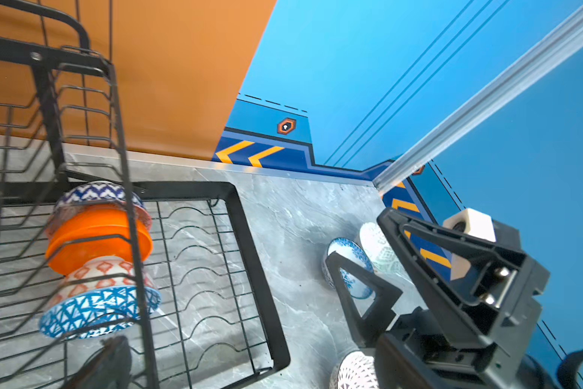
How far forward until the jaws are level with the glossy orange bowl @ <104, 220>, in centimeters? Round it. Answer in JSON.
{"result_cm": 19}

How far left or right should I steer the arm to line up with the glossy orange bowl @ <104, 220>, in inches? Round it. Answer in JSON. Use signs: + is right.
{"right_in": -7}

